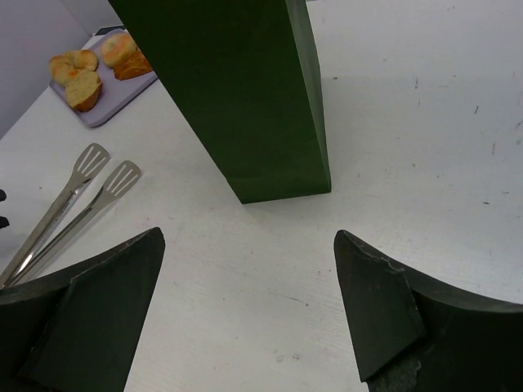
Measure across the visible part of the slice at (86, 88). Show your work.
True size ≈ 8.4 cm
Edges: (70, 105), (98, 77)
Size in pixels = sqrt((98 - 70)^2 + (105 - 77)^2) = 40 px
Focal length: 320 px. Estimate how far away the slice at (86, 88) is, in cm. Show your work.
Depth = focal length * true size / size in pixels = 320 * 8.4 / 40 = 67.2 cm
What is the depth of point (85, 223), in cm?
47.7
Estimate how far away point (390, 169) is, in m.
0.36
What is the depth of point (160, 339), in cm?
34.3
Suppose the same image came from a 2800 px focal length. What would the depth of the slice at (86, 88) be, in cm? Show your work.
Depth = focal length * true size / size in pixels = 2800 * 8.4 / 40 = 588.0 cm
